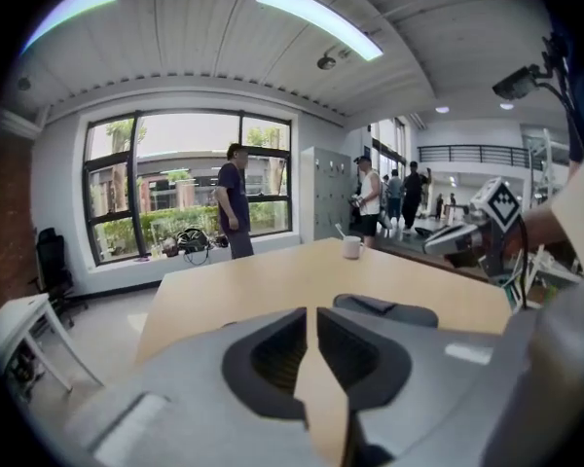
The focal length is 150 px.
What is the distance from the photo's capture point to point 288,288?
0.46 metres

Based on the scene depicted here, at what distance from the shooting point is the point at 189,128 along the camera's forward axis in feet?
5.61

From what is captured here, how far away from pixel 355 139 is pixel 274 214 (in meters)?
2.61

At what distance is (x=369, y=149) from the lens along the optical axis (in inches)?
126.78

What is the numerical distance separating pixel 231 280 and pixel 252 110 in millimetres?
2657

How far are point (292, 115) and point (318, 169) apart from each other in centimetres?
119.1

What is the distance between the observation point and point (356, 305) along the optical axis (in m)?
0.33

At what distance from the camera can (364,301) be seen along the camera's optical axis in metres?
0.33

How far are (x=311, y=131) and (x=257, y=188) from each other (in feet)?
4.78

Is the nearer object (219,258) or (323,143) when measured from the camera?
(219,258)

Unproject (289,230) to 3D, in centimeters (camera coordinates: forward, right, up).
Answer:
(291.2, -5.0, 6.9)

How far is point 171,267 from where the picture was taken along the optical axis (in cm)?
167.0

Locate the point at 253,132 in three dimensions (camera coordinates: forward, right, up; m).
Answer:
(2.183, -0.676, 1.711)

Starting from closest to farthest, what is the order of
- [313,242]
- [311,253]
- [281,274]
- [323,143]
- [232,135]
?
[281,274] < [311,253] < [313,242] < [232,135] < [323,143]

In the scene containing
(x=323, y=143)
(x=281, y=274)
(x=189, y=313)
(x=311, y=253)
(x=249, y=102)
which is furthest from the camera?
(x=323, y=143)

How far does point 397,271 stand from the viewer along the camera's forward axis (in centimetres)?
49.3

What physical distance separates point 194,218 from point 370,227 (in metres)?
2.68

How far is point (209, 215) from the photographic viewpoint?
7.214 ft

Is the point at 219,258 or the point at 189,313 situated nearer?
the point at 189,313

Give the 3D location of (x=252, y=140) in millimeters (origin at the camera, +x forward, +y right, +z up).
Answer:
(2211, -685, 1569)

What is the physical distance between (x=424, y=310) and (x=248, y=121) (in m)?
2.98

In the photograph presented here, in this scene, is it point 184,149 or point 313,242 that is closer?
point 313,242

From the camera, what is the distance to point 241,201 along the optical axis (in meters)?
1.31
